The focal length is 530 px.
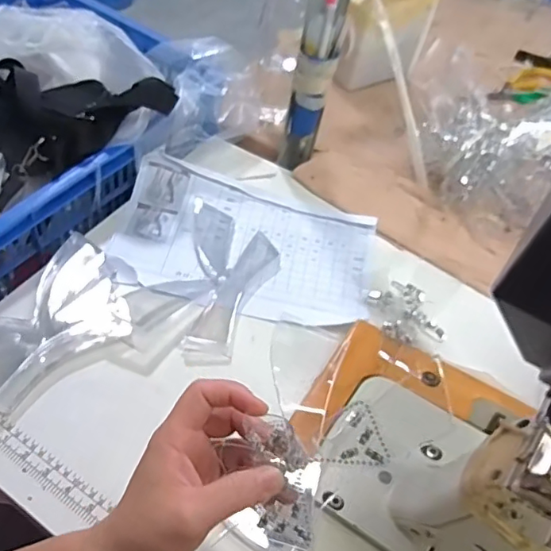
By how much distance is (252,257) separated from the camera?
617mm

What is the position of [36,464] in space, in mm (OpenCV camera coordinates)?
(-205, 162, 411)

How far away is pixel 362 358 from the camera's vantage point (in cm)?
52.2

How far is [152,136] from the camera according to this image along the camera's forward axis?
2.125ft

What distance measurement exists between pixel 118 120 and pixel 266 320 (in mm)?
288

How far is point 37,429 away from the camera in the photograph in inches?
17.02

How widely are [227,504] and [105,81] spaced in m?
0.628

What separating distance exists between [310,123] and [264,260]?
19.5 cm

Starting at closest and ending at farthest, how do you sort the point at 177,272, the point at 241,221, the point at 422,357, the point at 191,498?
the point at 191,498 < the point at 422,357 < the point at 177,272 < the point at 241,221

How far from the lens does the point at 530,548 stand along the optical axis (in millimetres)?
326

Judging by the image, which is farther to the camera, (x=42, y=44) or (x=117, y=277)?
(x=42, y=44)

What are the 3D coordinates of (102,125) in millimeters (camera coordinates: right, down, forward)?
(-202, -169, 614)

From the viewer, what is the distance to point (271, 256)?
0.626 metres

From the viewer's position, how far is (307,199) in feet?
2.300

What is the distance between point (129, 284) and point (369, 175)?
37.6cm

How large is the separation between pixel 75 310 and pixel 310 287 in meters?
0.255

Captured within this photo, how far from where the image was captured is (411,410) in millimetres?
490

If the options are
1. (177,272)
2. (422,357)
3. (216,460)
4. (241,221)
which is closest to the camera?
(216,460)

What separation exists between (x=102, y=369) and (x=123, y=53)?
44.1 centimetres

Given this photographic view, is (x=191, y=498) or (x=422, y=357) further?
(x=422, y=357)

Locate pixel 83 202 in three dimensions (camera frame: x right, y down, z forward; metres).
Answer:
(-0.236, -0.088, 0.635)

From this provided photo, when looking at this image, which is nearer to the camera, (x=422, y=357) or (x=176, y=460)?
(x=176, y=460)

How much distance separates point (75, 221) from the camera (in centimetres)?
63.0
